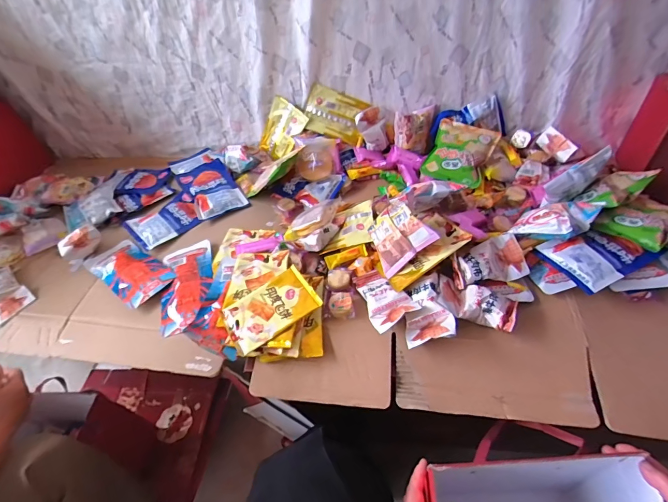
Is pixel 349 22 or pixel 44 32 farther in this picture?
pixel 44 32

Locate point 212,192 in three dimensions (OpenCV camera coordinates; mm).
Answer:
(-282, -136, 854)

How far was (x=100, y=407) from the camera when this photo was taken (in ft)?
2.329

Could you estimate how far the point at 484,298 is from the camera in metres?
0.559

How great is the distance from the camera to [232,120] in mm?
938

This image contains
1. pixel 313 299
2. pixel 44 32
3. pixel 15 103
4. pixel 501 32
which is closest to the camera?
pixel 313 299

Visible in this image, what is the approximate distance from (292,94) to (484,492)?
0.889 meters

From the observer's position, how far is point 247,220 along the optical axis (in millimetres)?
816

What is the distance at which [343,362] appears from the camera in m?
0.583

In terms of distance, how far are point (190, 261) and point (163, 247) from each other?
9.4 centimetres

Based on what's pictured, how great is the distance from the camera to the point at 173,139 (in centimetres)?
100.6

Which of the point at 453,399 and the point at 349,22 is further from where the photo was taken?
the point at 349,22

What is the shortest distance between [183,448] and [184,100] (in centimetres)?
83.9

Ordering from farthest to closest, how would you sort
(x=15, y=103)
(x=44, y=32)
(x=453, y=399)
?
(x=15, y=103), (x=44, y=32), (x=453, y=399)

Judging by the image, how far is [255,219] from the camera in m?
0.816

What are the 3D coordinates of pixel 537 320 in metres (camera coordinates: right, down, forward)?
(0.318, 0.108, 0.574)

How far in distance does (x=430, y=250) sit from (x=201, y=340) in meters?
0.404

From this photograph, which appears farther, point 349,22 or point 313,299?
point 349,22

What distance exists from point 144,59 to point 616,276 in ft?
3.412

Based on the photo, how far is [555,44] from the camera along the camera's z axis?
0.719 meters

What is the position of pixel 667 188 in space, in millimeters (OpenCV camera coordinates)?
(673, -126, 743)

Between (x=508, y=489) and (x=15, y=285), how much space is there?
3.223ft

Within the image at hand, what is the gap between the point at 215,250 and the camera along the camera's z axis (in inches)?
29.43
